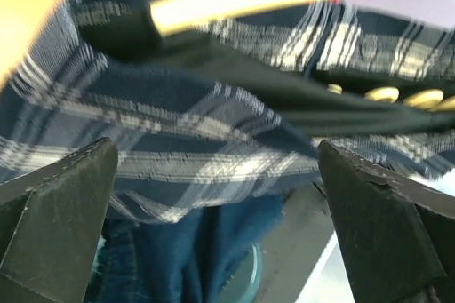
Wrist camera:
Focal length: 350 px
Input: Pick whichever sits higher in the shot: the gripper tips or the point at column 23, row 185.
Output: the gripper tips
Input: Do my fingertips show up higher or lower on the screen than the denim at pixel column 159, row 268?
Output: higher
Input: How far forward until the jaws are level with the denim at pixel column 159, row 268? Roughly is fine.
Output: 0.03 m
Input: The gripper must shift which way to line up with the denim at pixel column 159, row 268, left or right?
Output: left
